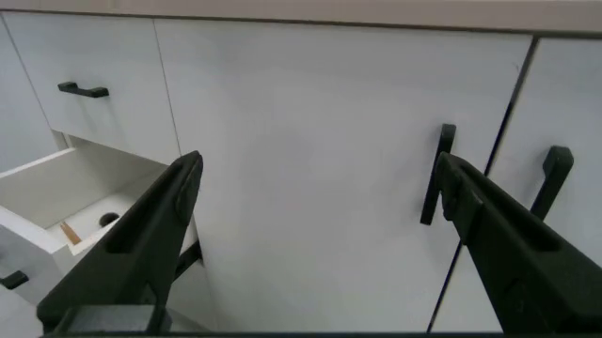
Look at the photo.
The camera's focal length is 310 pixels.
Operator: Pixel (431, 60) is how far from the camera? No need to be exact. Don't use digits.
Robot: twenty-five centimetres
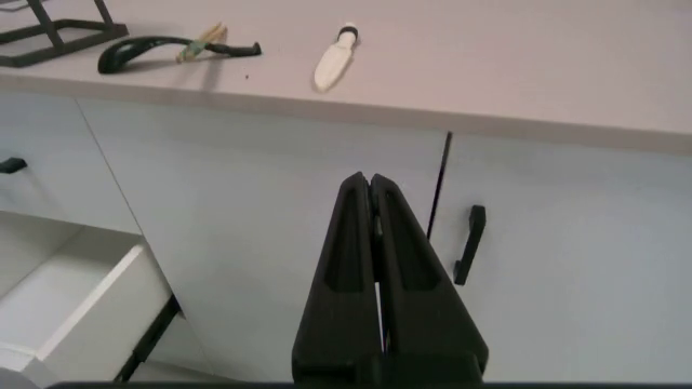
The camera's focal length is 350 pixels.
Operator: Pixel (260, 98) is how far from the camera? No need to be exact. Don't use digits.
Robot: thirty centimetres
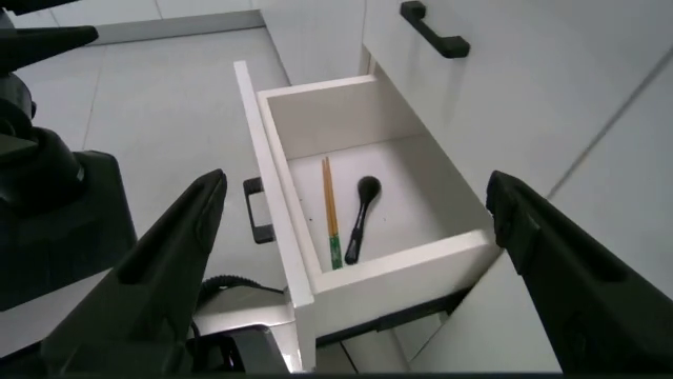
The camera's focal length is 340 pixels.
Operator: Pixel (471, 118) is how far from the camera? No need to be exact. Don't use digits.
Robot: thirty-one centimetres
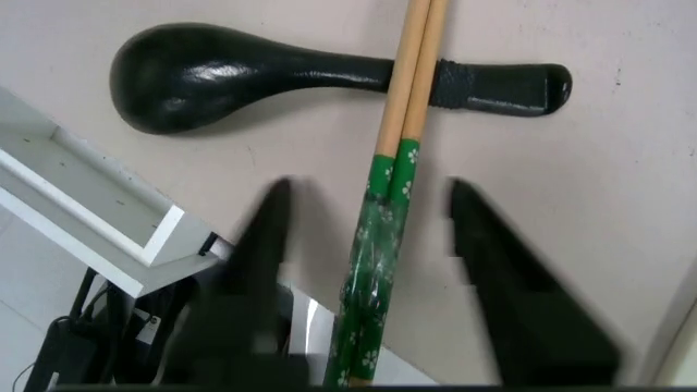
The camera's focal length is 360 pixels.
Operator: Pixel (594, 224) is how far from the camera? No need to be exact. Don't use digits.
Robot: thirteen centimetres
